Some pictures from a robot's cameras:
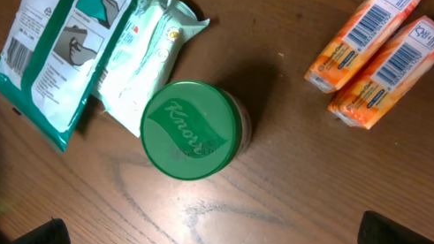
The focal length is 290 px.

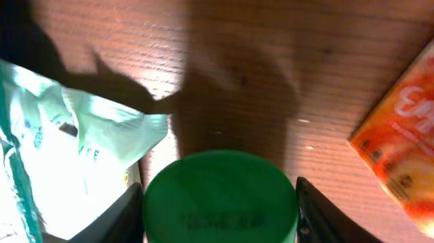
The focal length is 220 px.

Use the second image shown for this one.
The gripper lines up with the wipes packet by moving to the right.
